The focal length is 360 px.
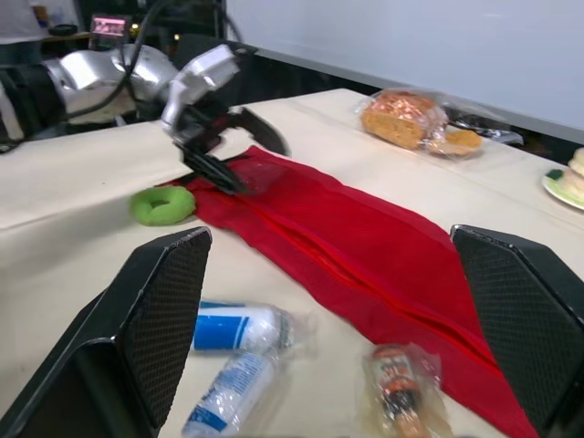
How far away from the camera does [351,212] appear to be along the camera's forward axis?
1.402 ft

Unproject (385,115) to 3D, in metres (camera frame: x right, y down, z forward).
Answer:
(0.166, -0.187, 0.640)

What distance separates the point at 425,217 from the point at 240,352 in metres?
0.30

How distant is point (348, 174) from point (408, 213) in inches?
5.60

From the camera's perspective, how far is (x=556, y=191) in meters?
0.51

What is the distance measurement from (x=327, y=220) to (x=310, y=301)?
0.12 metres

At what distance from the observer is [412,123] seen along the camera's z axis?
1.994 feet

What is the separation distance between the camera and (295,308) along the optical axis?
319mm

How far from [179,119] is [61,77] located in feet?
0.36

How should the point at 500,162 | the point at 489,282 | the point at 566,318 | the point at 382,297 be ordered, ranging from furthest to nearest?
the point at 500,162 → the point at 382,297 → the point at 489,282 → the point at 566,318

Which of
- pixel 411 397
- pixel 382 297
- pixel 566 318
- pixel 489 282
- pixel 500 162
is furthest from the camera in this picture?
pixel 500 162

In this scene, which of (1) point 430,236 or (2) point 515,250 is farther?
(1) point 430,236

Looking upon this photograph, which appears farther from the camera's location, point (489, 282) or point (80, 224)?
point (80, 224)

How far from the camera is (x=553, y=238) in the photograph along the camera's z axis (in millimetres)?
434

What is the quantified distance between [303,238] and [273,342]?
0.14 metres

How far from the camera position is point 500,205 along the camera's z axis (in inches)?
19.46

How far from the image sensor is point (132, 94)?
0.36 metres

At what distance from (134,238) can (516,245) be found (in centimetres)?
37.8

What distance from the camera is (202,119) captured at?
1.158ft

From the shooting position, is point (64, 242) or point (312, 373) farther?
point (64, 242)

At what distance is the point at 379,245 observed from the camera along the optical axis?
38.4 cm

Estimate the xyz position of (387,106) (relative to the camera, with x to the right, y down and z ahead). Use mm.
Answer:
(167, -201, 631)

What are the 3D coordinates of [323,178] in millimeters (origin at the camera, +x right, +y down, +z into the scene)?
(41, -56, 484)
